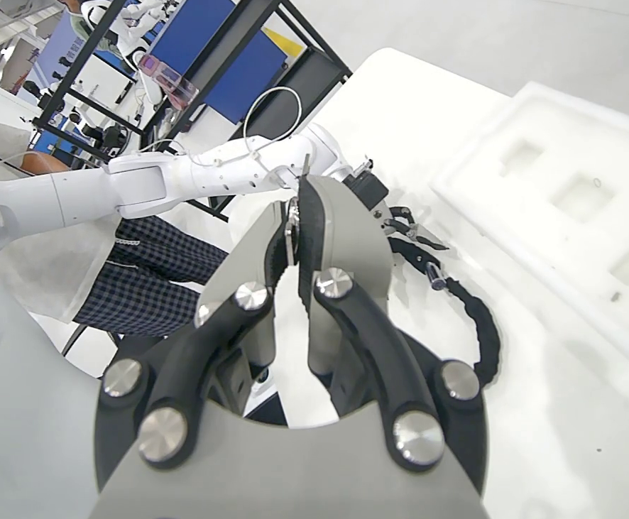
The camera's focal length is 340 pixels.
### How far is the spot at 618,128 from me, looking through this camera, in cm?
about 35.5 cm

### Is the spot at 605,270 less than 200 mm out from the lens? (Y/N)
N

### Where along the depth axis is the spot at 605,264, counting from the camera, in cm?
about 34.5 cm

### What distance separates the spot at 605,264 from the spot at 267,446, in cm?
about 41.7 cm

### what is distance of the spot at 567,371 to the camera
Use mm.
about 371 mm

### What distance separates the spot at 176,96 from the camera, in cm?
about 114.4 cm

